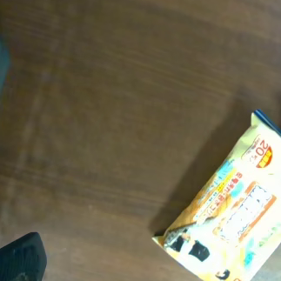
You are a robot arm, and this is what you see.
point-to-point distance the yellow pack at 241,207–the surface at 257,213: 2 cm.
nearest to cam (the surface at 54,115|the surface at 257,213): The surface at 257,213.
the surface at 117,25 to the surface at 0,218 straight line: 29 cm.
